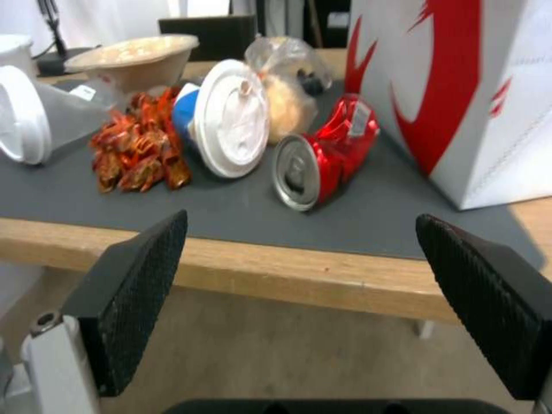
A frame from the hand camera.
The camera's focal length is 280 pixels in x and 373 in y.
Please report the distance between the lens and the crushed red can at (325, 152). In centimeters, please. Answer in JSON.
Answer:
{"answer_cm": 24}
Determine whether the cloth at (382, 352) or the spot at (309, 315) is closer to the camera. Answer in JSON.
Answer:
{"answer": null}
